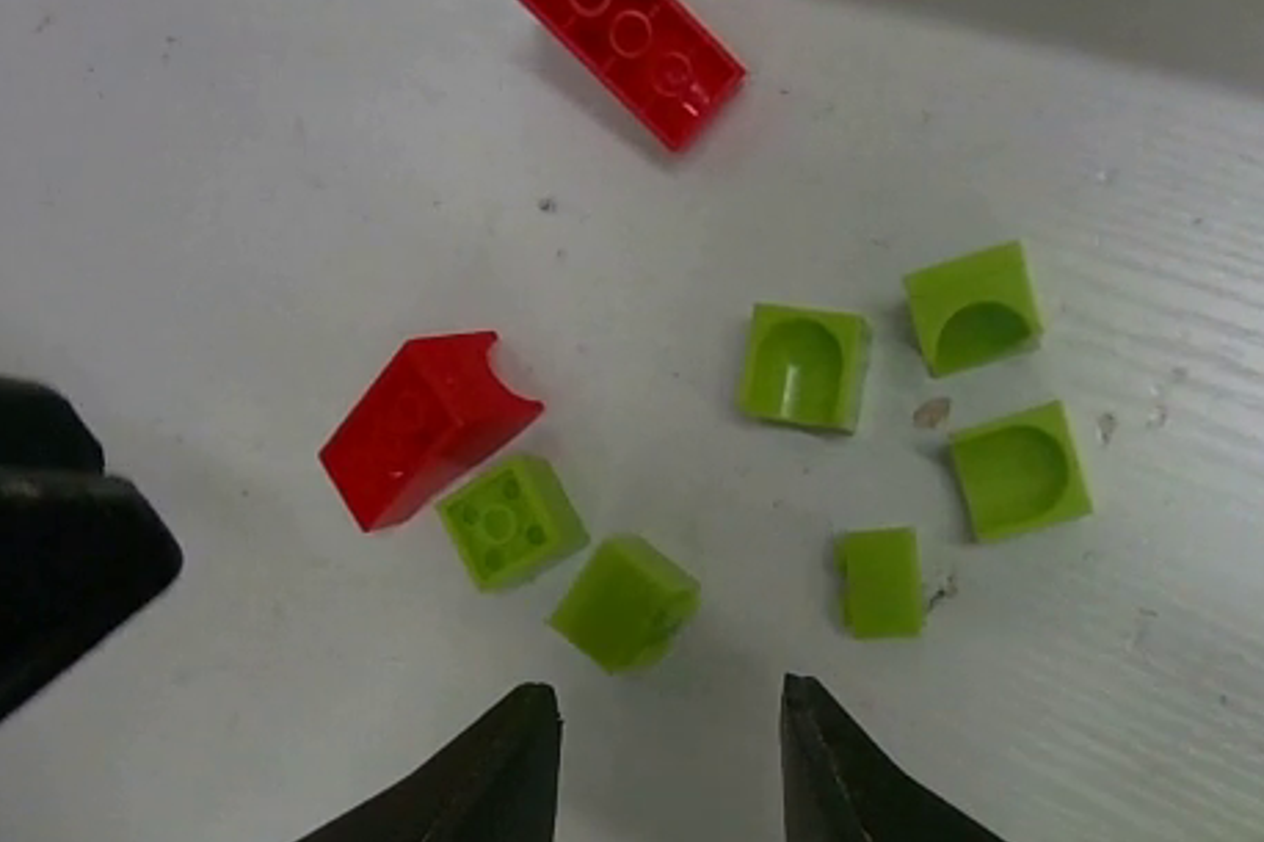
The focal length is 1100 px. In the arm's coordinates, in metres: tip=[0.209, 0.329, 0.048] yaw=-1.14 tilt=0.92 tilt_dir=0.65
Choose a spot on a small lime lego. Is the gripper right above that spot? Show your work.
Small lime lego: at (807, 354)
Going straight down, the gripper lands at: (717, 687)
Offset right in the image ≈ 0.018 m
Offset up in the image ≈ 0.049 m
Image right, in the arm's axes = (cos(yaw), sin(yaw)) = (cos(-1.14), sin(-1.14)) = (0.418, -0.909)
Image up, in the arm's axes = (-sin(yaw), cos(yaw)) = (0.909, 0.418)
Move = offset right * image right + offset up * image up = 0.018 * (0.418, -0.909) + 0.049 * (0.909, 0.418) = (0.052, 0.004) m
Target = tip + move = (0.209, 0.329) + (0.052, 0.004) = (0.261, 0.333) m
Distance to move = sqrt(0.052^2 + 0.004^2) = 0.052 m
Lined up (within 0.02 m)? 0.052 >= 0.02, so no
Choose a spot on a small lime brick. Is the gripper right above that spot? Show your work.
Small lime brick: at (514, 525)
Going straight down, the gripper lands at: (717, 687)
Offset right in the image ≈ -0.028 m
Offset up in the image ≈ 0.025 m
Image right, in the arm's axes = (cos(yaw), sin(yaw)) = (cos(-1.14), sin(-1.14)) = (0.418, -0.909)
Image up, in the arm's axes = (-sin(yaw), cos(yaw)) = (0.909, 0.418)
Move = offset right * image right + offset up * image up = -0.028 * (0.418, -0.909) + 0.025 * (0.909, 0.418) = (0.011, 0.036) m
Target = tip + move = (0.209, 0.329) + (0.011, 0.036) = (0.220, 0.365) m
Distance to move = sqrt(0.011^2 + 0.036^2) = 0.038 m
Lined up (within 0.02 m)? 0.038 >= 0.02, so no
